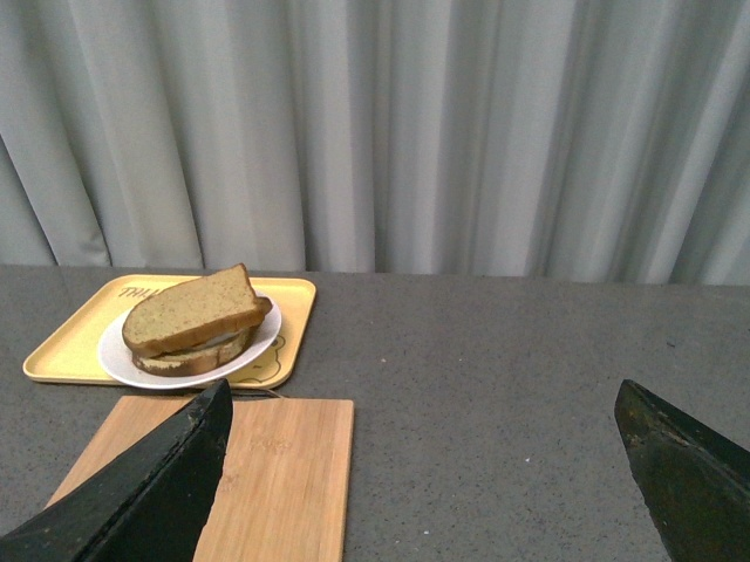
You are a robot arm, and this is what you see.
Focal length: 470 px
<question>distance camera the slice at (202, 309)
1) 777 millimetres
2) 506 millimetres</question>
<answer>2</answer>
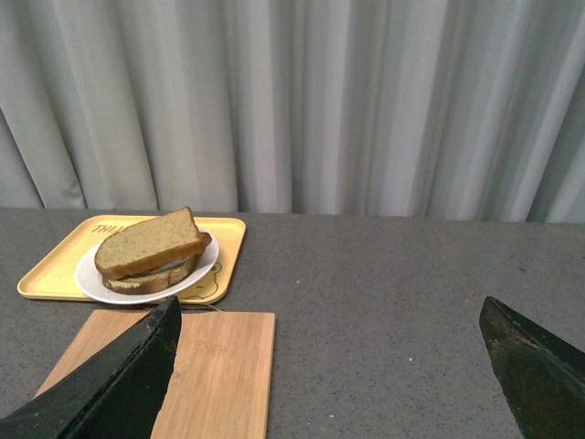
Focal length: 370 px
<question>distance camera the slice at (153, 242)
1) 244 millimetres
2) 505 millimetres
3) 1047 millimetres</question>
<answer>2</answer>
